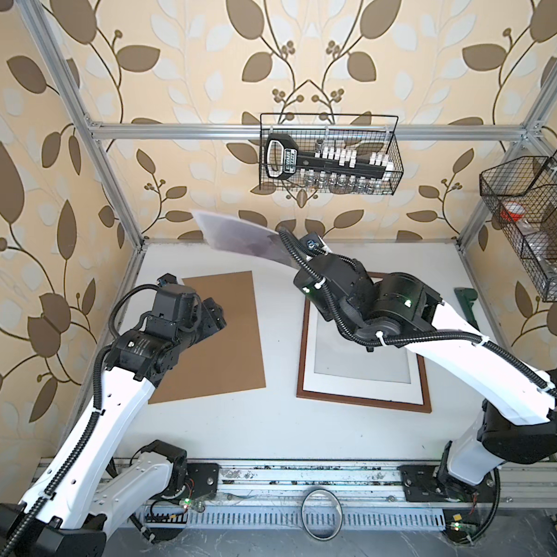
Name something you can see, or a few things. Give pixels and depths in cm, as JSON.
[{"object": "black socket set holder", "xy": [284, 157], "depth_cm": 86.2}]
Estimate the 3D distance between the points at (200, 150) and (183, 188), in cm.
15.5
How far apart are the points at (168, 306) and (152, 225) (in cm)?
77.4
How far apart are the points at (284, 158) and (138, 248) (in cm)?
69.6
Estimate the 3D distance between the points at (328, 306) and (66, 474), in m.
0.370
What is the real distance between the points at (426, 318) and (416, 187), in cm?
80.7
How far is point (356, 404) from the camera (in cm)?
86.9
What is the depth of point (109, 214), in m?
1.115
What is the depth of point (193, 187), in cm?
108.9
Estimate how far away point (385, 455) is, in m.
0.801
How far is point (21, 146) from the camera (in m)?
0.727
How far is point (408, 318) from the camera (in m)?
0.392
